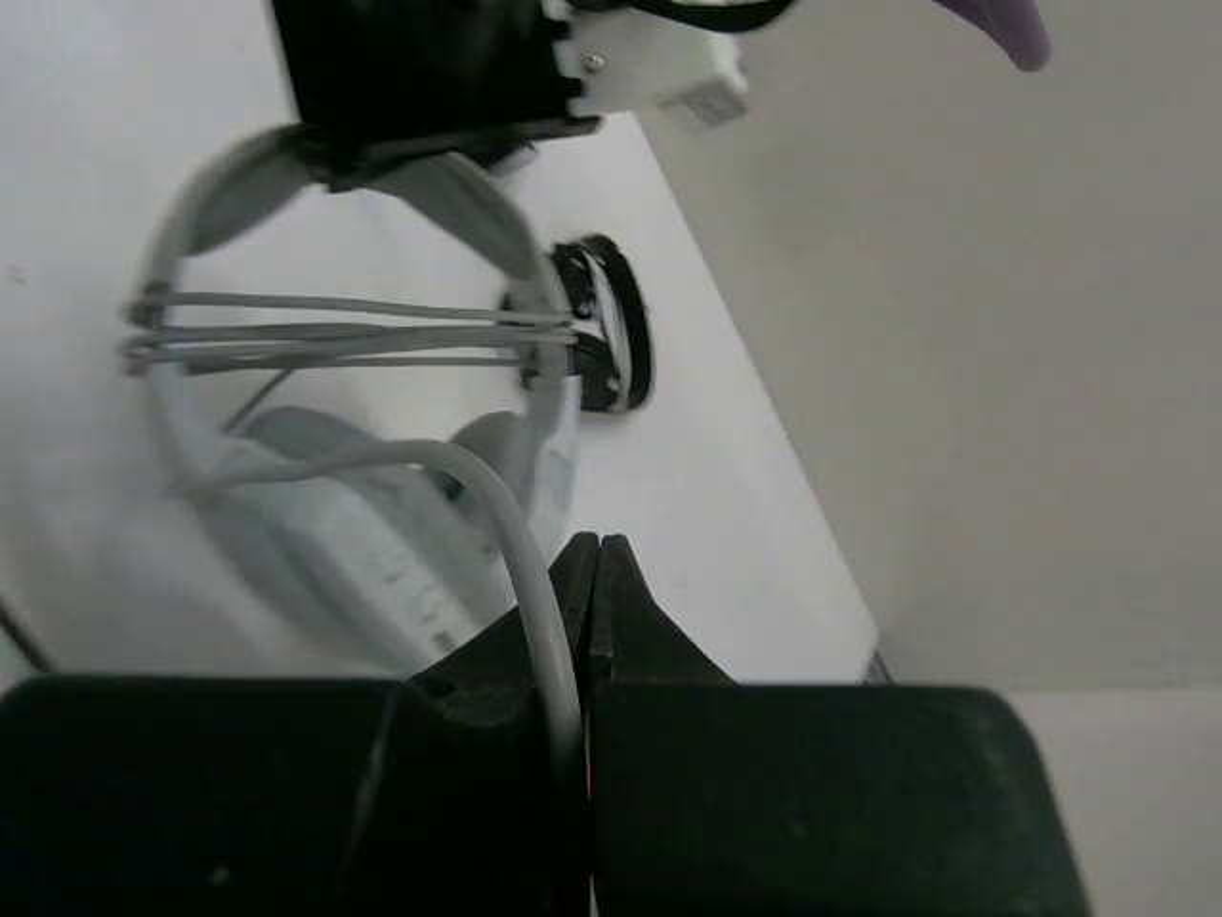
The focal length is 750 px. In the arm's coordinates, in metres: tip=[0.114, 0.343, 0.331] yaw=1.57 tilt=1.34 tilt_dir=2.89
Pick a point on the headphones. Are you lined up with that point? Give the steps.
Headphones: at (375, 553)
Where the gripper would land if it went straight down: (330, 611)
Offset right in the image ≈ 0.008 m
Offset up in the image ≈ 0.018 m
Image right, in the arm's axes = (cos(yaw), sin(yaw)) = (cos(1.57), sin(1.57)) = (0.001, 1.000)
Image up, in the arm's axes = (-sin(yaw), cos(yaw)) = (-1.000, 0.001)
Move = offset right × image right + offset up × image up = 0.008 × (0.001, 1.000) + 0.018 × (-1.000, 0.001) = (-0.018, 0.008) m
Goal = tip + move = (0.114, 0.343) + (-0.018, 0.008) = (0.096, 0.351) m
Distance to move = √((-0.018)² + 0.008²) = 0.01970 m
Lined up (within 0.02 m)? 0.01970 < 0.02, so yes
